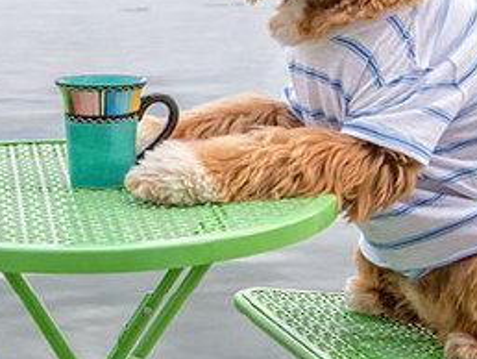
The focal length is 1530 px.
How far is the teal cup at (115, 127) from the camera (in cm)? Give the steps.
Endpoints: (63, 117), (179, 117)
True size ≈ 17.2 cm
Apparent size = 179 - 63 = 116 px
Distance = focal length * true size / apparent size = 1530 * 17.2 / 116 = 226.9 cm
